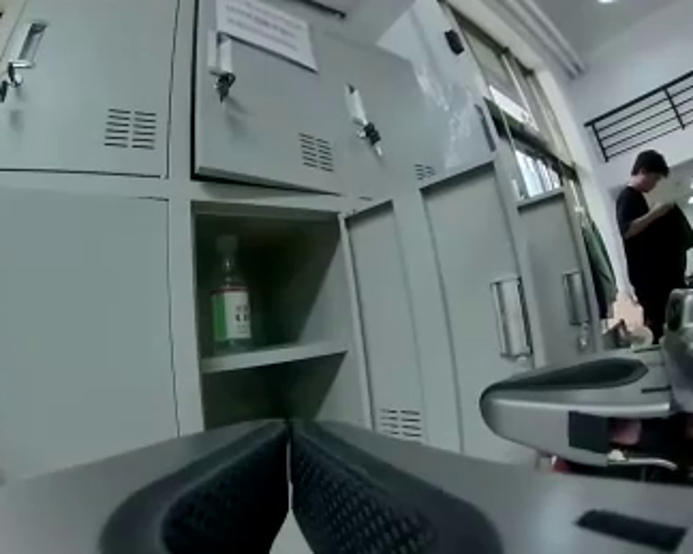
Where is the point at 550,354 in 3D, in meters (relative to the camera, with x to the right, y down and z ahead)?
(0.387, 0.145, 0.574)

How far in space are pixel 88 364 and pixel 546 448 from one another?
397mm

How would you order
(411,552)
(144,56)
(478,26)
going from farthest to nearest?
(478,26)
(144,56)
(411,552)

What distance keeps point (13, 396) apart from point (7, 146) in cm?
30.0

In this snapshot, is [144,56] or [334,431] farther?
[144,56]

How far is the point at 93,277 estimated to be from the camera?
0.293 metres

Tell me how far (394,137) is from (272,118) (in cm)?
30.4

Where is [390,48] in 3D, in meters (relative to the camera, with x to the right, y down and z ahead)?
(0.296, -1.325, 1.666)

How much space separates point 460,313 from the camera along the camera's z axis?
42.2 centimetres

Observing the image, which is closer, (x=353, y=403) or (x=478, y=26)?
(x=353, y=403)

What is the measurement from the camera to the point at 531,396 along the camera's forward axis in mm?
162

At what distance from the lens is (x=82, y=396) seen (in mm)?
264

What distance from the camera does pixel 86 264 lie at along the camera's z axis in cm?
29.0

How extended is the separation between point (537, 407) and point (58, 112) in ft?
1.843

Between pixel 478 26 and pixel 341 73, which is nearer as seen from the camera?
pixel 341 73

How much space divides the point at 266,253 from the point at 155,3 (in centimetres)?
57.3

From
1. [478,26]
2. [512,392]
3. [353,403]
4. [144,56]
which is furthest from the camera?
[478,26]

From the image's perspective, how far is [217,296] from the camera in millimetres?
498

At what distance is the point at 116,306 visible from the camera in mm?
305

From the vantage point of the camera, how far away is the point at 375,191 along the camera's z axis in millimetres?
597

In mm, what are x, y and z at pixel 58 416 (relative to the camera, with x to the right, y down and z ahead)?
(-291, 151, 243)

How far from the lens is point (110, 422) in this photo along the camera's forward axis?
0.278 m
